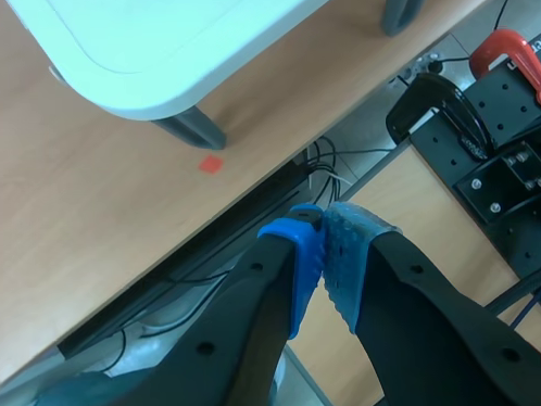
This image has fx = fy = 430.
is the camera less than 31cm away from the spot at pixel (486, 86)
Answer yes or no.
no
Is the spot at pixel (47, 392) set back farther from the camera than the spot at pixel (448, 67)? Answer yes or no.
no
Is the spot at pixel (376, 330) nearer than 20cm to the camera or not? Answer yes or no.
yes
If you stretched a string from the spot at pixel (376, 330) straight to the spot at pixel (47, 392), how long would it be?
83cm
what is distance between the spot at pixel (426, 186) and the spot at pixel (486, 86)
12cm
